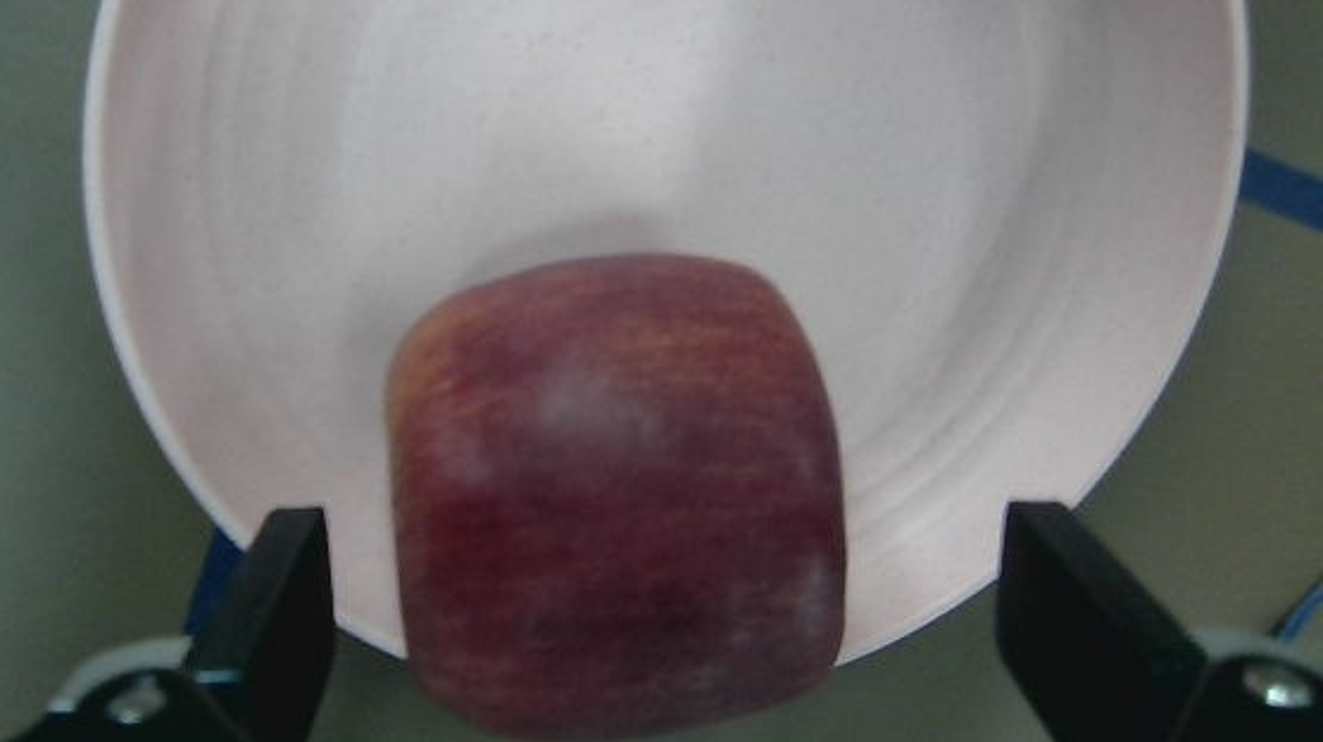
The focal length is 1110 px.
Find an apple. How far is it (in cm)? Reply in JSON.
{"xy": [612, 431], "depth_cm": 15.1}
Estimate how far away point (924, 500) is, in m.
0.225
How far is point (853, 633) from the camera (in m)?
0.221
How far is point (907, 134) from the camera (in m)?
0.212
